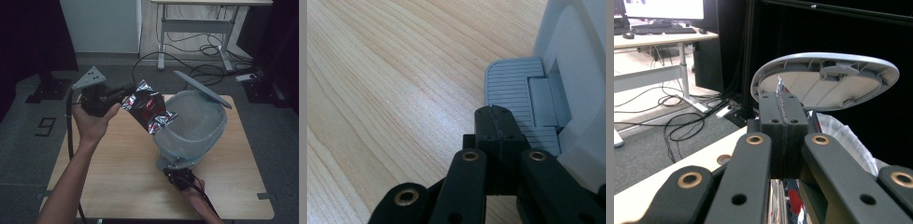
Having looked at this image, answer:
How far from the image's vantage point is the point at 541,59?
0.421ft

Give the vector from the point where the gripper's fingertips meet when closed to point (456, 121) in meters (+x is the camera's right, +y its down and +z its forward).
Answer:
(-0.018, -0.001, 0.020)

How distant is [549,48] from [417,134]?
0.097 metres

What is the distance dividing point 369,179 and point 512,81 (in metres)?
0.100

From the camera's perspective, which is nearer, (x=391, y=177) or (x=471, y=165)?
(x=471, y=165)

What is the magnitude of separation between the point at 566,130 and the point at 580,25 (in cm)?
4.5

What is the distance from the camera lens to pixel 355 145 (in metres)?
0.127

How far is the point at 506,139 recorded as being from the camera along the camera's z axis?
0.074 metres

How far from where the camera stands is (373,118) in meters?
0.136

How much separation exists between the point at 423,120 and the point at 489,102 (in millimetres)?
45

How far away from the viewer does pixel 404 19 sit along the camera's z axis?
7.42 inches

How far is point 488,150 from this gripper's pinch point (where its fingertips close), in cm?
3.8

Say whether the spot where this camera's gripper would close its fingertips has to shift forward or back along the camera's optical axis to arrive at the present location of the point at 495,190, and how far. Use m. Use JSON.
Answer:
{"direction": "back", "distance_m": 0.035}

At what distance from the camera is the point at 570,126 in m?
0.079

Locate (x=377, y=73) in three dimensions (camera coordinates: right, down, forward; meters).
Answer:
(-0.058, -0.029, 0.156)

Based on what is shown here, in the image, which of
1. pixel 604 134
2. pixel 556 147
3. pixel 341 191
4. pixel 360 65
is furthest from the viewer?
pixel 360 65

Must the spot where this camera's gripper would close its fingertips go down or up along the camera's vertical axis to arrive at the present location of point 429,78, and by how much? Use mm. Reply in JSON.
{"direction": "up", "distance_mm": 31}

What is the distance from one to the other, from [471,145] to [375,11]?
0.576ft

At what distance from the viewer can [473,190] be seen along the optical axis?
5.4 centimetres

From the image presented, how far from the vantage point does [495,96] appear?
11.7 centimetres

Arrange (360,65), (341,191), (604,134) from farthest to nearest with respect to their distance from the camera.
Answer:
(360,65), (341,191), (604,134)

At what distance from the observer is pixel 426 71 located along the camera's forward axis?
0.506 feet

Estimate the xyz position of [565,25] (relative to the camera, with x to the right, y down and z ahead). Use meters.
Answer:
(0.054, -0.043, 0.096)

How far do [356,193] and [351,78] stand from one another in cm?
8.3

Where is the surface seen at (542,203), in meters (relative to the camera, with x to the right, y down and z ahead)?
(0.023, 0.024, 0.052)

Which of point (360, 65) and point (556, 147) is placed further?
point (360, 65)

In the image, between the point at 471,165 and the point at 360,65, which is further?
the point at 360,65
